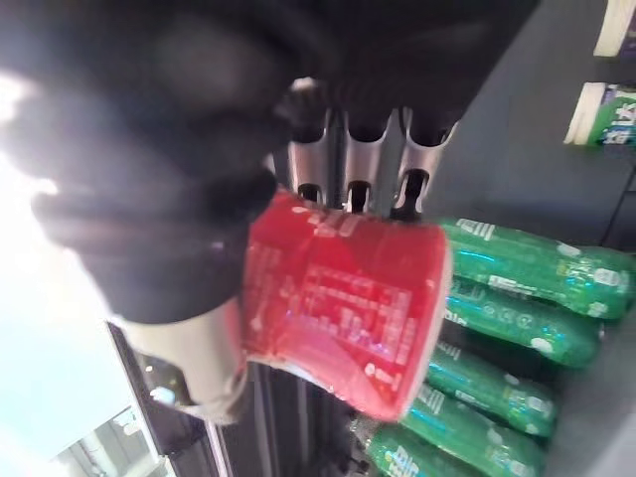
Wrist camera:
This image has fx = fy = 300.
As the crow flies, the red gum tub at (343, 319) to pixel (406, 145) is 0.067 m.
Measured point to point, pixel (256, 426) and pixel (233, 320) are 0.582 m apart.
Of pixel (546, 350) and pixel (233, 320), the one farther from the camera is pixel (546, 350).
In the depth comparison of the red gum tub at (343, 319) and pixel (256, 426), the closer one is the red gum tub at (343, 319).
